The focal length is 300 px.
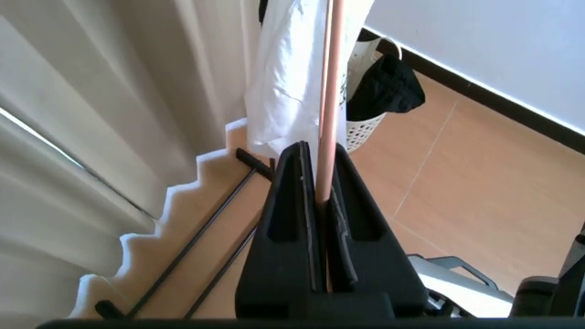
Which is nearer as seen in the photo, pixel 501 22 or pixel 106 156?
pixel 106 156

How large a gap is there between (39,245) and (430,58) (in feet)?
5.668

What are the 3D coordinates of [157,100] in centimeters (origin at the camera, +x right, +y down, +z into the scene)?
(-36.9, -18.0, 83.3)

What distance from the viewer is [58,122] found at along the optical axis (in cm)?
59.6

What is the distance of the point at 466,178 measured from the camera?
1.394 meters

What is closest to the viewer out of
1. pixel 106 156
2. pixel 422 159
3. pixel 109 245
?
pixel 106 156

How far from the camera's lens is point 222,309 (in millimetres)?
1034

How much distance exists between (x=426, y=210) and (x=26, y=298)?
4.821 feet

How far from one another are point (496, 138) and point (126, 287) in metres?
1.800

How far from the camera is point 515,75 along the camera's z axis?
131.5 cm

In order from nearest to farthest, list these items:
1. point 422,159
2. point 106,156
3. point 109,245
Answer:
point 106,156, point 109,245, point 422,159

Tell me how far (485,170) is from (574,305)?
1.303 meters

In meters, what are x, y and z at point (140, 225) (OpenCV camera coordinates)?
(-0.511, 0.210, 1.018)

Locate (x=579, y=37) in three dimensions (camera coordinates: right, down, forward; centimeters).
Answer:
(107.7, -47.0, 108.4)

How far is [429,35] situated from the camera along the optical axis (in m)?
1.397

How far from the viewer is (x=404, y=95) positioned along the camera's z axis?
1.090 meters

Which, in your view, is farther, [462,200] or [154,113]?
[462,200]

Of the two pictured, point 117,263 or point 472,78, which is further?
point 472,78

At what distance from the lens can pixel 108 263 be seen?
104.8 cm

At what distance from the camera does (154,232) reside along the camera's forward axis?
1149mm

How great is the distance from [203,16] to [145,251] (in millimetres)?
857

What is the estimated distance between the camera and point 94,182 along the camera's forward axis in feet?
2.458

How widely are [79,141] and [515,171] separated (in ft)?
5.715
